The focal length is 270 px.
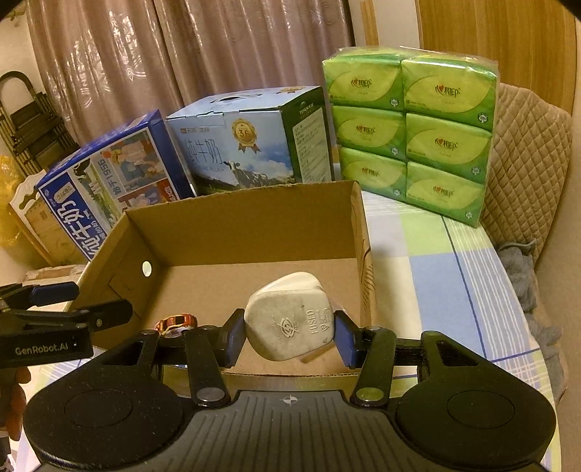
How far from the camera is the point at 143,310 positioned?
37.1 centimetres

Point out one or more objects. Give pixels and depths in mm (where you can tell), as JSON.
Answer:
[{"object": "toy car", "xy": [176, 323], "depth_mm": 335}, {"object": "white fused plug", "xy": [289, 320], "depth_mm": 121}, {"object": "checked cover", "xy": [429, 261], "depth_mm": 357}, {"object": "quilted cushion", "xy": [527, 163]}, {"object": "grey cloth", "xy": [523, 269]}]

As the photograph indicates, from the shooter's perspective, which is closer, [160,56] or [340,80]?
[340,80]

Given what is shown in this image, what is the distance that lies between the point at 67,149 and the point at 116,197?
163.5 cm

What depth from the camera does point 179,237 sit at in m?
0.39

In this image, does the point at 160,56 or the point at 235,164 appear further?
the point at 160,56

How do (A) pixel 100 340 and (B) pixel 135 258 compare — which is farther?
(B) pixel 135 258

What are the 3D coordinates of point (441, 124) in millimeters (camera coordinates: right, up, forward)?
(214, 177, 308)

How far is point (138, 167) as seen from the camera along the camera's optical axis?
0.40 meters

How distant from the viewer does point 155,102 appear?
1172mm

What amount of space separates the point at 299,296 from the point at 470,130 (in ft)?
1.12

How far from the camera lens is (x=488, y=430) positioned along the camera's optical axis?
3.7 cm

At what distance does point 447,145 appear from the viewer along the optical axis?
32.2 centimetres

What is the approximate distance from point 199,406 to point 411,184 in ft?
1.48

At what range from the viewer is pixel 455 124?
11.54 inches

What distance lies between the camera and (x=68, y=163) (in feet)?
1.16

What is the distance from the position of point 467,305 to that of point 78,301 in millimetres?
496

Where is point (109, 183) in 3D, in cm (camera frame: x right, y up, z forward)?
(-32.6, 12.2, 40.4)
